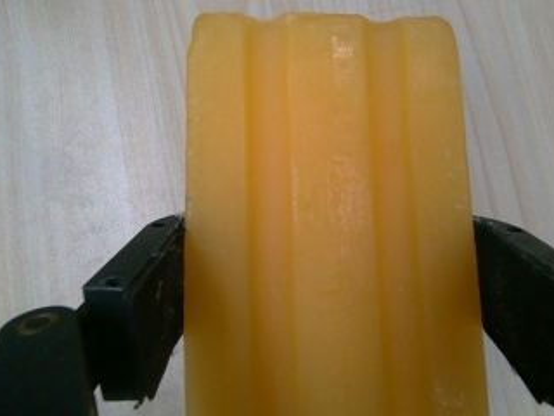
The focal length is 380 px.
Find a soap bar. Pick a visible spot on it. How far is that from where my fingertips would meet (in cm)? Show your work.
Where the fingertips would meet: pixel (321, 229), depth ~ 11.2 cm
Soap bar: pixel (334, 318), depth ~ 7.6 cm
Forward = object depth - fingertip depth = 7.6 - 11.2 = -3.6 cm
Right of the fingertips ~ 0.0 cm
Down from the fingertips ~ 1.6 cm
Distance = sqrt(forward**2 + right**2 + down**2) = sqrt((-3.6)**2 + 0.0**2 + 1.6**2) = 3.9 cm
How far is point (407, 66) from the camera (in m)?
0.082
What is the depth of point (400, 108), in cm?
8.1
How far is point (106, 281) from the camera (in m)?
0.063
